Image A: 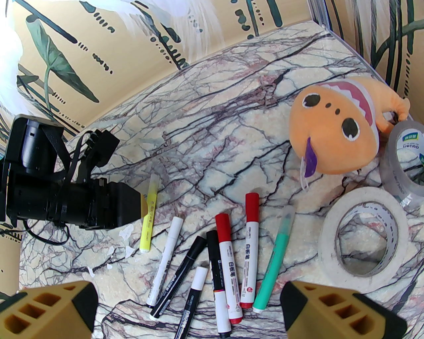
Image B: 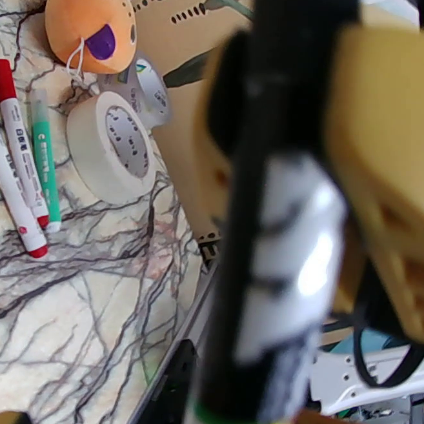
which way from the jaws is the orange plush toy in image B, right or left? Left
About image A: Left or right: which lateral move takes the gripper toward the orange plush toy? Right
